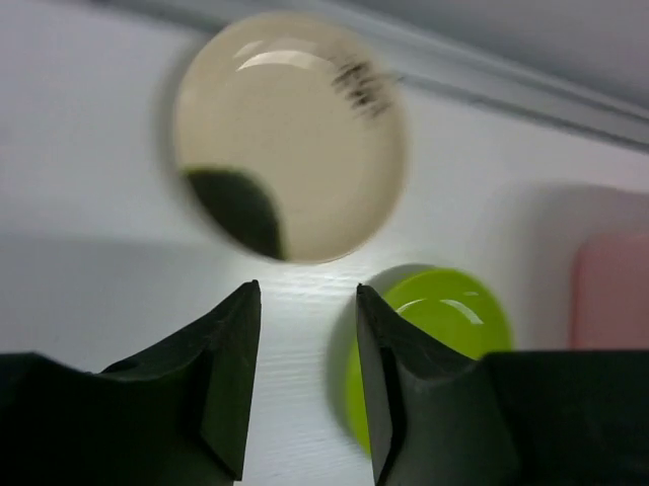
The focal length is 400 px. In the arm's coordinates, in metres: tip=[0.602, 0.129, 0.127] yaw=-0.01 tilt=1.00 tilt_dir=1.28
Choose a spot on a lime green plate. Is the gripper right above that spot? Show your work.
Lime green plate: at (442, 301)
Going straight down, the gripper lands at: (248, 284)
Error right in the picture ≈ 0.148 m
Error up in the picture ≈ -0.016 m
Picture right, in the arm's axes = (cos(yaw), sin(yaw)) = (cos(-0.01), sin(-0.01)) = (1.000, -0.010)
Picture up, in the arm's axes = (-sin(yaw), cos(yaw)) = (0.010, 1.000)
Move = error right · picture right + error up · picture up = 0.148 · (1.000, -0.010) + (-0.016) · (0.010, 1.000) = (0.148, -0.017) m
New position = tip + move = (0.602, 0.129) + (0.148, -0.017) = (0.750, 0.112) m
Distance to move = √(0.148² + (-0.017)²) = 0.149 m
Lined up (within 0.02 m)? 0.149 ≥ 0.02, so no
